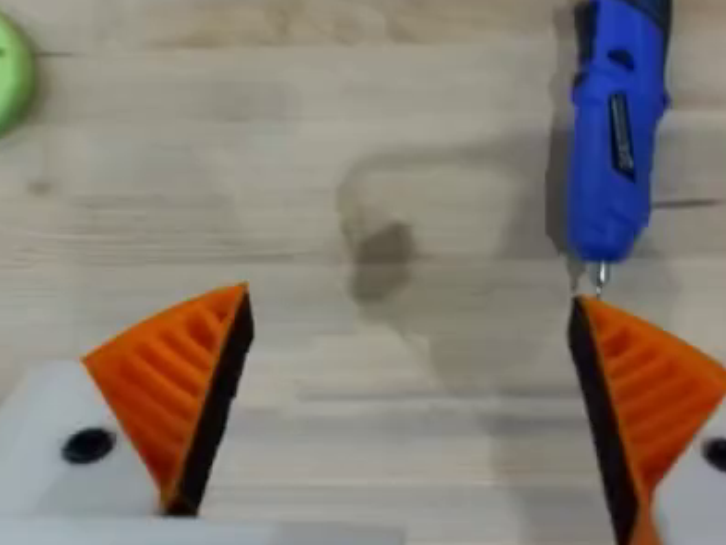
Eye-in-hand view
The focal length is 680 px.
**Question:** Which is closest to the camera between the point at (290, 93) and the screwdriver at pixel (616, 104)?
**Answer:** The screwdriver at pixel (616, 104)

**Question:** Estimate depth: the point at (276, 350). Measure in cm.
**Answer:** Approximately 43.9 centimeters

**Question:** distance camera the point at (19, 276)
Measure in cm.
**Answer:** Approximately 45.1 centimeters

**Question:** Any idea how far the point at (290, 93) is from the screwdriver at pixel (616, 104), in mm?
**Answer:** Approximately 195 millimeters

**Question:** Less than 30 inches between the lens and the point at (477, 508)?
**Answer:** Yes

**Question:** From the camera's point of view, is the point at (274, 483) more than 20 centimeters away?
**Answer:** Yes

